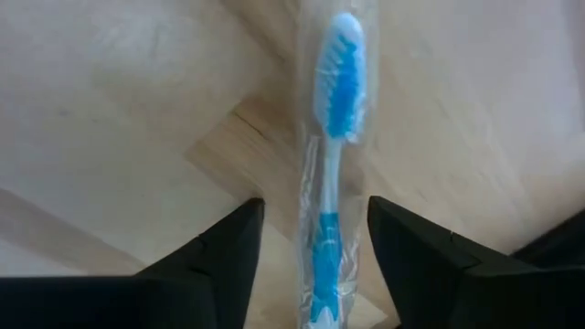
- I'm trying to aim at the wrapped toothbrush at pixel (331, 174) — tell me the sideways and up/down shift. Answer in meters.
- Right by 0.002 m; up by 0.019 m.
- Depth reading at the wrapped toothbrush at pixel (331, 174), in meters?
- Approx. 0.095 m.
